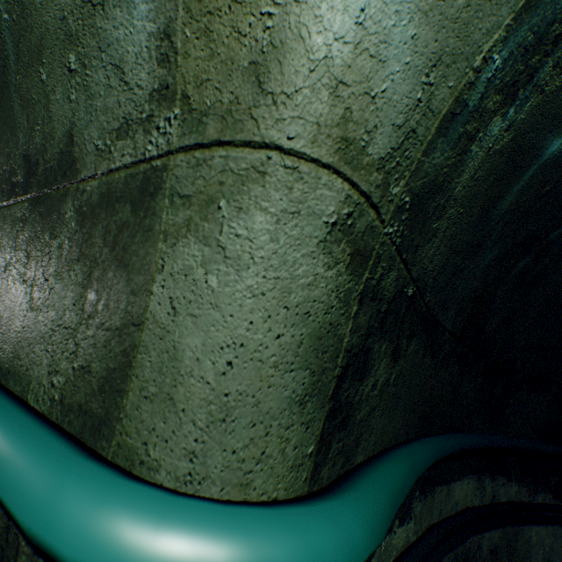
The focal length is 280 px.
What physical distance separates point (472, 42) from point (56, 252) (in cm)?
119

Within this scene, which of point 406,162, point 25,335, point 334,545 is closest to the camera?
point 334,545

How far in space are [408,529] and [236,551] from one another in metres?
1.55

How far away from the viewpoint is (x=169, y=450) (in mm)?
454

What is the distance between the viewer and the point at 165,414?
467 millimetres

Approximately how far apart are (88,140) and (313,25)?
663 millimetres

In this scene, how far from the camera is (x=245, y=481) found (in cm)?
46

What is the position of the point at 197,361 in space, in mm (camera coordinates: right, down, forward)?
(-141, 135, 471)

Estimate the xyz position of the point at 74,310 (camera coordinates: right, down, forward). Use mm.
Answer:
(-503, 72, 683)

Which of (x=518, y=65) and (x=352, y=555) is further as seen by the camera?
(x=518, y=65)

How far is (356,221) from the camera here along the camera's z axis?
0.57 m

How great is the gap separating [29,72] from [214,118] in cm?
97

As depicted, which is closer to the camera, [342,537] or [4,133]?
[342,537]

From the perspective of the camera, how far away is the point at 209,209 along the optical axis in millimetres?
512

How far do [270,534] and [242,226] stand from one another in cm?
46

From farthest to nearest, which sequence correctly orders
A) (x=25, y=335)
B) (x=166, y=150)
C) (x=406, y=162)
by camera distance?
1. (x=25, y=335)
2. (x=406, y=162)
3. (x=166, y=150)

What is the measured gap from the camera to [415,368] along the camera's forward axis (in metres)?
1.33

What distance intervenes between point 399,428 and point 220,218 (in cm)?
122

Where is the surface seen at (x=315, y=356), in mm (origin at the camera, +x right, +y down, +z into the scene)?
(66, 145, 538)

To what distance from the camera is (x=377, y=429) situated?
0.95 metres

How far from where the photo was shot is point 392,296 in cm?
84

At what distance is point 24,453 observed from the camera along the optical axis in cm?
45
